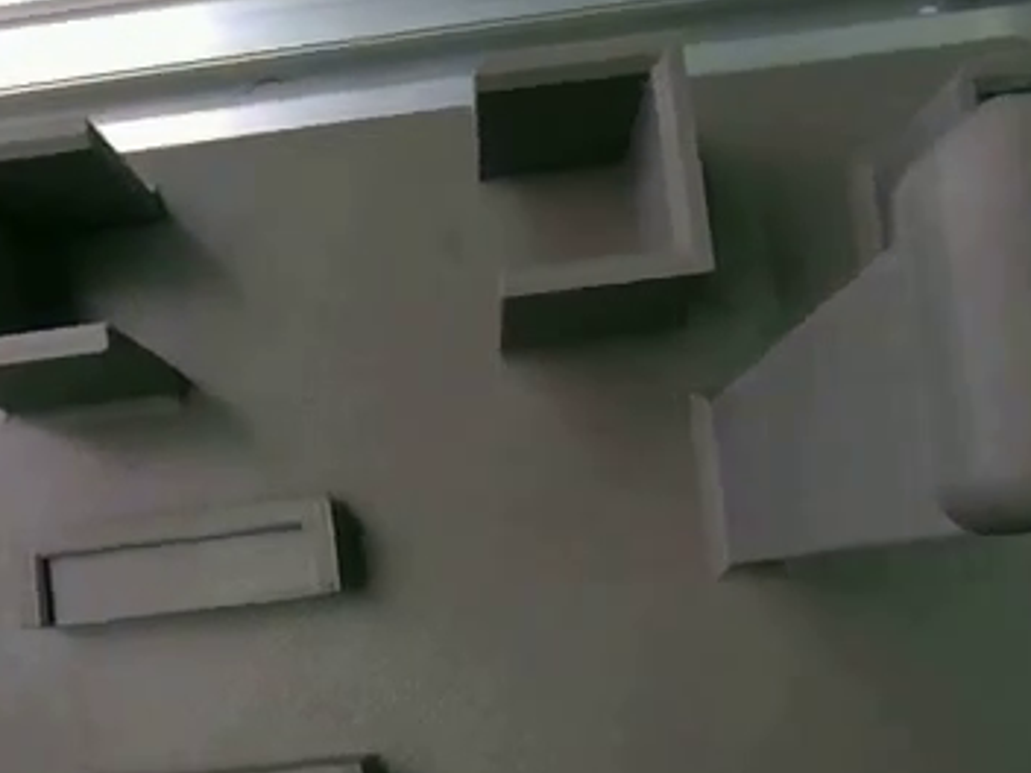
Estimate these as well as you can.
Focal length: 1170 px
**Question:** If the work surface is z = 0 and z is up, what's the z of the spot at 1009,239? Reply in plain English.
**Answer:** The spot at 1009,239 is 141 mm above the work surface.

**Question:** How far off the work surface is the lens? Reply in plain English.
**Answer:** The camera is 217 mm above the work surface.

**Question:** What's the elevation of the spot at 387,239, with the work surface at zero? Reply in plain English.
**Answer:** Measured up from the work surface, the spot at 387,239 is at 0 mm.

